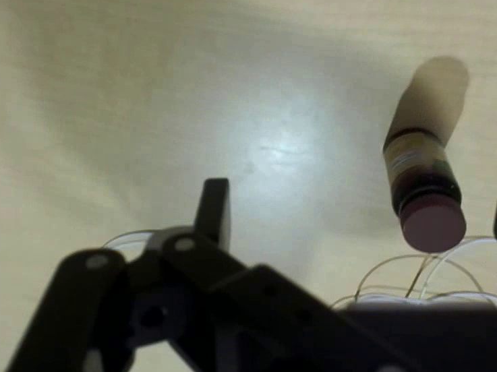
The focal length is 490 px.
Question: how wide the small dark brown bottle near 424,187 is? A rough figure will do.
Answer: approximately 44 millimetres

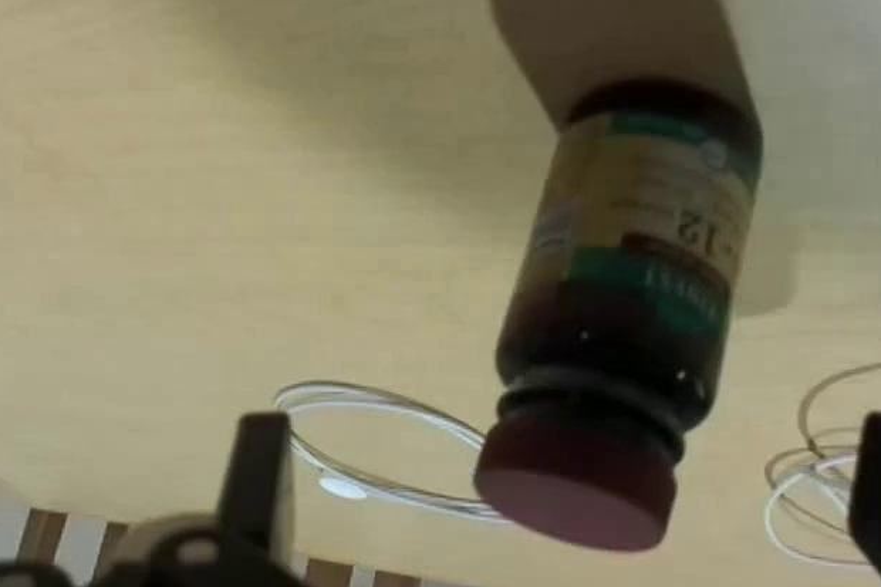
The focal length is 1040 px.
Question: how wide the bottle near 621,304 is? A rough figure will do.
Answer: approximately 44 millimetres

